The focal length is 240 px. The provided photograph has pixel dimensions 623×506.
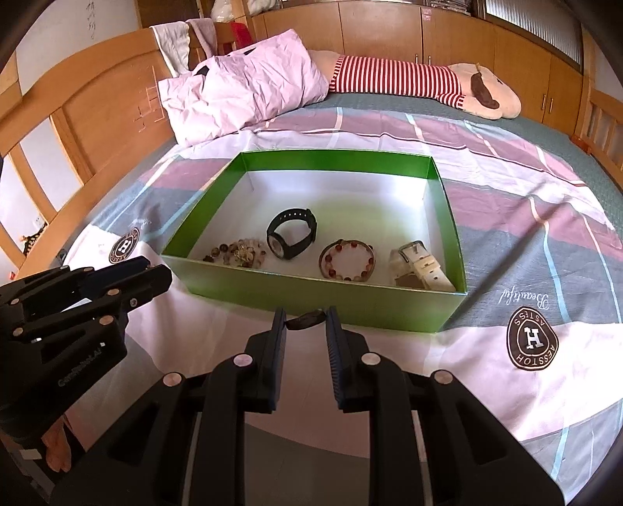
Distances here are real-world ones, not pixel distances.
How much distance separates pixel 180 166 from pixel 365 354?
0.618 metres

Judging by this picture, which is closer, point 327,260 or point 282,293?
point 282,293

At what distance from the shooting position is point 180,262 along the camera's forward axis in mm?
206

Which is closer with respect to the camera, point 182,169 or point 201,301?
point 201,301

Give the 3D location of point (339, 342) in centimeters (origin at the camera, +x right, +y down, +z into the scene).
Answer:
(1.3, 3.5, 8.9)

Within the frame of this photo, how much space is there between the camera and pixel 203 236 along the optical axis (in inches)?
10.87

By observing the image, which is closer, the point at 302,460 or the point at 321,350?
the point at 302,460

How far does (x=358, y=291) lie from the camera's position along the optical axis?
0.168 metres

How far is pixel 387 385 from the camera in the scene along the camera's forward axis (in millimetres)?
63

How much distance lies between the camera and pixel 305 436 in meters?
0.154

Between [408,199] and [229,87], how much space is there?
587 millimetres

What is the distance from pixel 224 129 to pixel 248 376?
68.7 cm

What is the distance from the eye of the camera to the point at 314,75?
2.094ft

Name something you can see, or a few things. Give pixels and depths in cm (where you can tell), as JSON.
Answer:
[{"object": "beaded bracelet", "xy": [238, 253]}, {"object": "striped plush toy", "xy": [421, 80], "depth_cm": 67.5}, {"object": "white-strapped watch", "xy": [419, 265], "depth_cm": 17.8}, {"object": "round bead bangle", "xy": [347, 260]}, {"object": "green box", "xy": [312, 290], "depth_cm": 18.2}, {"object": "pink pillow", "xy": [241, 90], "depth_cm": 54.8}]

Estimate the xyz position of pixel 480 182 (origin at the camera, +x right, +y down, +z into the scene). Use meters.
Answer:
(0.312, -0.130, 0.336)

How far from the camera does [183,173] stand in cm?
48.8

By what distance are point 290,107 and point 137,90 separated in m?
0.500

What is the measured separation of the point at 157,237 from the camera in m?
0.344
